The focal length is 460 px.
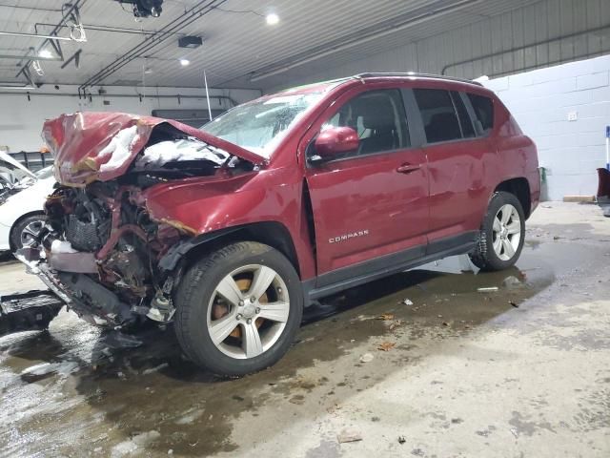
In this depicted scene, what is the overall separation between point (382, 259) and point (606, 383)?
1.43 meters

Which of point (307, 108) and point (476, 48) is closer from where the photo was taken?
point (307, 108)

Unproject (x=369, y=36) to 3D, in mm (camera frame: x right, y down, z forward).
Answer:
(1722, -5139, 12398)

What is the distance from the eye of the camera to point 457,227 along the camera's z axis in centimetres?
375

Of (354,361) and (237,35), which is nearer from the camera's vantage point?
(354,361)

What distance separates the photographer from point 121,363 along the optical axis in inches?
121

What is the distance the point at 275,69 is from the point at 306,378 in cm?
1449

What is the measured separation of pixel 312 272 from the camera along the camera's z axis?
9.43 ft

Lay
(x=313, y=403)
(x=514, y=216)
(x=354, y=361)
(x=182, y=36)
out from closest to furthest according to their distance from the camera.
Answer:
(x=313, y=403)
(x=354, y=361)
(x=514, y=216)
(x=182, y=36)

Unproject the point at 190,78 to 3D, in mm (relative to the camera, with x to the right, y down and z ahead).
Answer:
(-4137, -5407, 16688)

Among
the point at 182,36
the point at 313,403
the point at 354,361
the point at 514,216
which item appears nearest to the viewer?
the point at 313,403

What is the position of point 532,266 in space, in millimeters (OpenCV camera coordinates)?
(2198, 364, 4480)

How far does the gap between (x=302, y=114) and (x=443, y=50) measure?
40.9 ft

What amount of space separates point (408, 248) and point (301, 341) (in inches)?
40.0

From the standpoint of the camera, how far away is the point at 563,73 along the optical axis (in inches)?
350

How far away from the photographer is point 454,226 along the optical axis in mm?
3723

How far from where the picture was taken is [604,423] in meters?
1.97

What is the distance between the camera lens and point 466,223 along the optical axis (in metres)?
3.83

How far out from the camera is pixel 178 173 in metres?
2.54

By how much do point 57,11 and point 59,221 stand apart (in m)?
7.24

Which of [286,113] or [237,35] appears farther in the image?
[237,35]

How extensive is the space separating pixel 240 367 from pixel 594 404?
1.75 metres

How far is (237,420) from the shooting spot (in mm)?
2230
